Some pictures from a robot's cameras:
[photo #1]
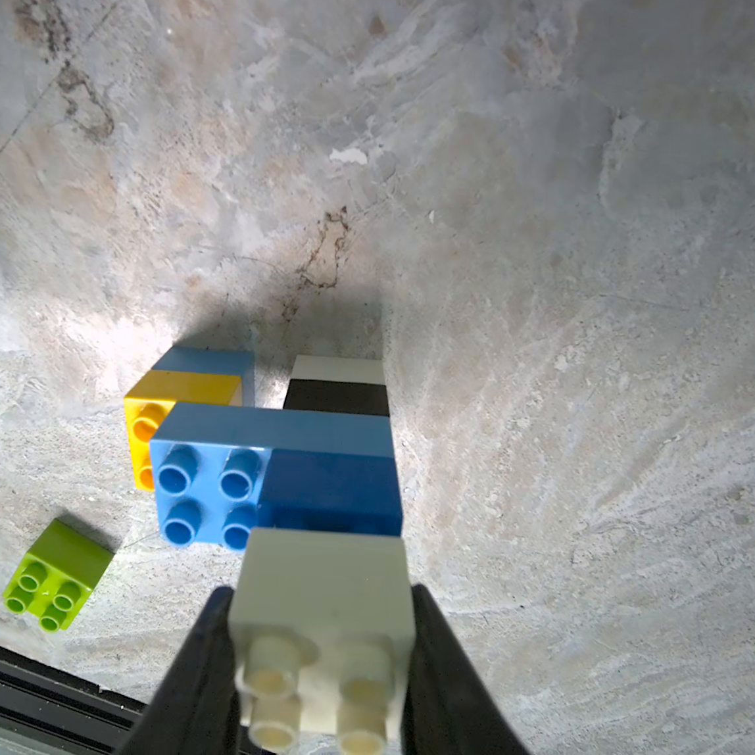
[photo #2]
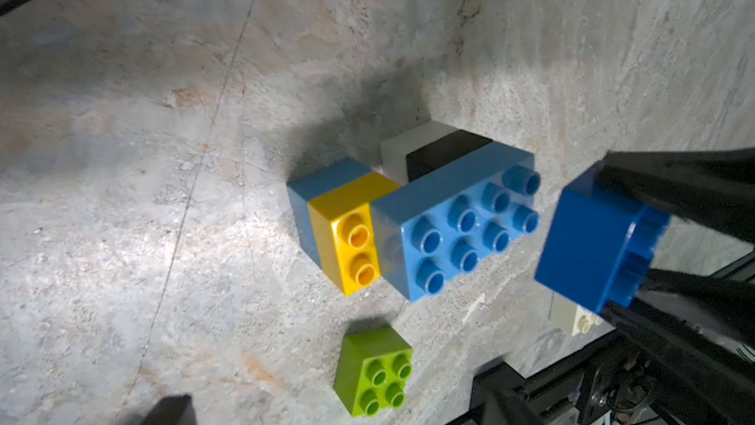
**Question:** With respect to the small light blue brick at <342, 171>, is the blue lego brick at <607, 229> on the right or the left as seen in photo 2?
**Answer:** Right.

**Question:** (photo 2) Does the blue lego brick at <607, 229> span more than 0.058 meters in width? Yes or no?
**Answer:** No.

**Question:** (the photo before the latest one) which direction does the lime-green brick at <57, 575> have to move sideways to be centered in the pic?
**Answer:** Right.

